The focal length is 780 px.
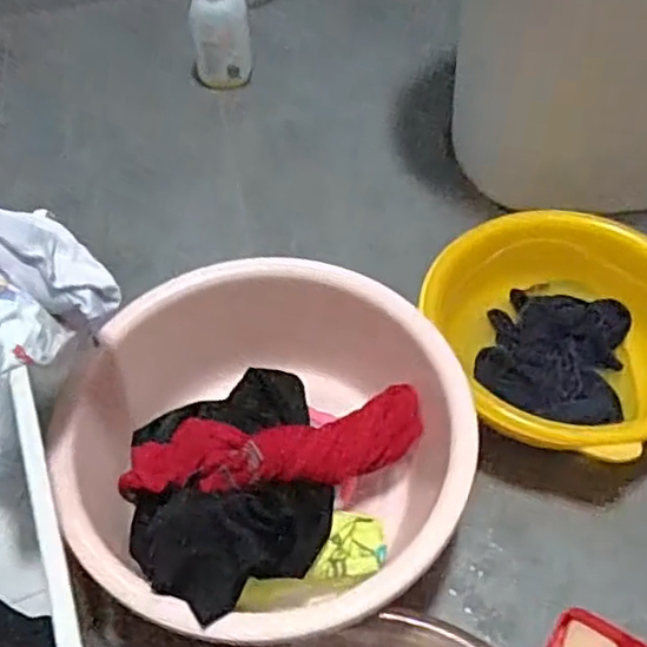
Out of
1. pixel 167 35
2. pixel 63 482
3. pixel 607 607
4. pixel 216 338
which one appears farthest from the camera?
pixel 167 35

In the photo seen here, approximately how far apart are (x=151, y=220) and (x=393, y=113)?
40.1 centimetres

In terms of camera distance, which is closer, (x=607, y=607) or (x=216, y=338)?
(x=607, y=607)

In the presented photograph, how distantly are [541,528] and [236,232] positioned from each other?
1.810ft

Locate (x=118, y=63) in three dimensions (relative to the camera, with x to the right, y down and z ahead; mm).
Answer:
(-341, -433, 1283)

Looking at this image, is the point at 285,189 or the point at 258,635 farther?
the point at 285,189

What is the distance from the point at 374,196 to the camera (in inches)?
43.45

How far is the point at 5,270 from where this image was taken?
62.2 centimetres

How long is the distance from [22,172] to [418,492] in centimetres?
78.8

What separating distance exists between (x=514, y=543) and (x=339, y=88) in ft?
2.486

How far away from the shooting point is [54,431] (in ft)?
2.362

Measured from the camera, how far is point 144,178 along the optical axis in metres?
1.158

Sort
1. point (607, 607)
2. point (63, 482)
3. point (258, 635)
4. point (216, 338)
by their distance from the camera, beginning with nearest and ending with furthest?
point (258, 635), point (63, 482), point (607, 607), point (216, 338)

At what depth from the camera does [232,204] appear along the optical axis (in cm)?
110.5

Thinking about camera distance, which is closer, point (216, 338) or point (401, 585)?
point (401, 585)

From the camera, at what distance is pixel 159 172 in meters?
1.162

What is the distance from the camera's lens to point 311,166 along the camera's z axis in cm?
114.1

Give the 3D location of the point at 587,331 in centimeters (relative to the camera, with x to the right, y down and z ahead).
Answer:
(30.1, 1.0, 90.3)

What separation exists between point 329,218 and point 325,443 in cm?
41.8

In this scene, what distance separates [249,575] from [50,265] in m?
0.322

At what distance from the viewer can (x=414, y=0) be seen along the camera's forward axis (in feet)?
4.395

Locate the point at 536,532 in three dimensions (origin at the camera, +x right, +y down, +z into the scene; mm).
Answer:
(216, 212, 795)

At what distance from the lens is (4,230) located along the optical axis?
62.9 cm
